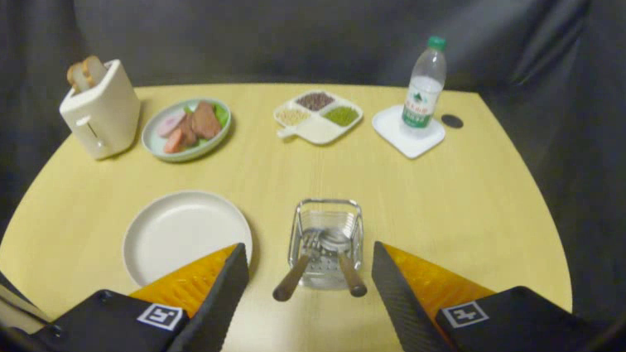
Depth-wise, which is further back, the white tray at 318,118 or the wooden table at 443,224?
white tray
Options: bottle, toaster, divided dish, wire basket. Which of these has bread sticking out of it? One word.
Toaster
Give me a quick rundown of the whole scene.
A pale wood-look table is set with a toaster, a plate of food, a divided dish, a bottle on a small white dish, an empty round plate and a wire basket holding wooden-handled utensils. Two gripper fingers with orange pads reach in from the bottom, and dark fabric hangs behind the table.
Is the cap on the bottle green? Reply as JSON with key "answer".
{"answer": "yes"}
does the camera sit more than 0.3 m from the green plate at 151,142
yes
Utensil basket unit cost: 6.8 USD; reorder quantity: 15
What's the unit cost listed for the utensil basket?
The listed unit cost is 6.8 USD.
